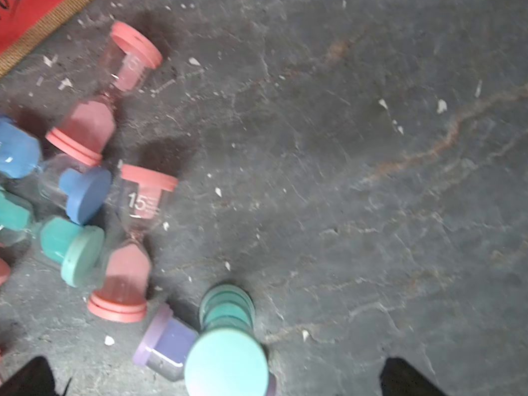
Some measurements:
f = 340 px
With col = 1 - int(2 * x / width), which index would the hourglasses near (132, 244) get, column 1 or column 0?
column 1

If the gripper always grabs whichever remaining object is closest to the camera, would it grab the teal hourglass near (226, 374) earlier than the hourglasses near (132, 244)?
yes

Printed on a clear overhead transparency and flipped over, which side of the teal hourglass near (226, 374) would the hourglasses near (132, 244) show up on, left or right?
right

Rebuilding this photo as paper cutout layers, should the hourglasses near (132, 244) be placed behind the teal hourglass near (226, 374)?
yes

